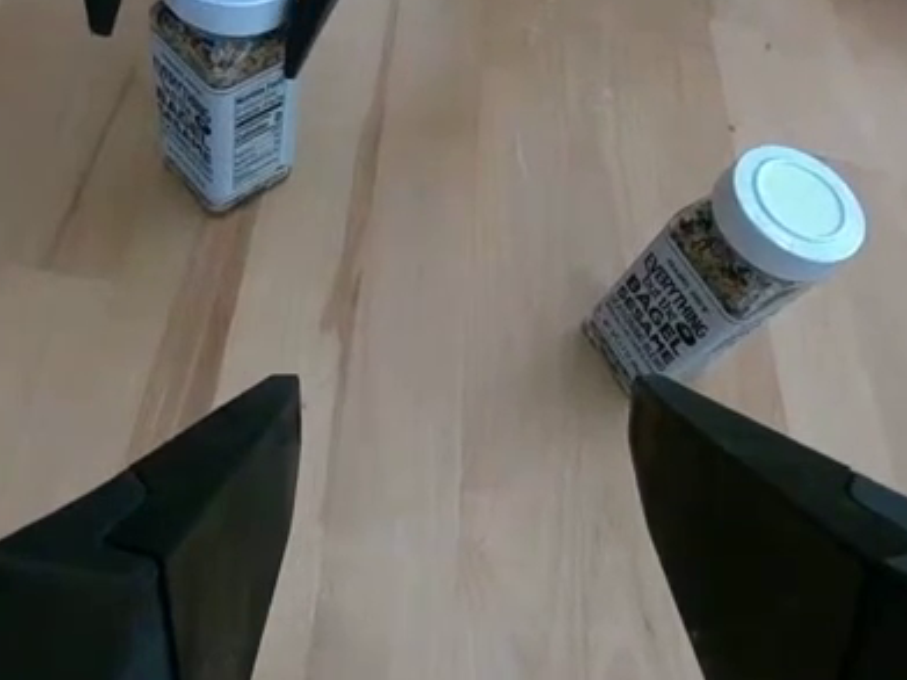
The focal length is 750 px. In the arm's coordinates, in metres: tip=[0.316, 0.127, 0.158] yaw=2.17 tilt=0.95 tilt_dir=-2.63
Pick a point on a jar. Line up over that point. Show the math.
Jar: at (757, 242)
Spot straight below the gripper: (358, 602)
Offset right in the picture ~ 0.110 m
Offset up in the picture ~ 0.088 m
Picture right, in the arm's axes = (cos(yaw), sin(yaw)) = (cos(2.17), sin(2.17)) = (-0.564, 0.826)
Picture up, in the arm's axes = (-sin(yaw), cos(yaw)) = (-0.826, -0.564)
Move = offset right * picture right + offset up * picture up = 0.110 * (-0.564, 0.826) + 0.088 * (-0.826, -0.564) = (-0.135, 0.041) m
Goal = tip + move = (0.316, 0.127) + (-0.135, 0.041) = (0.181, 0.168) m
Length of the move = sqrt((-0.135)**2 + 0.041**2) = 0.141 m
Lined up already (within 0.02 m)? 0.141 >= 0.02, so no
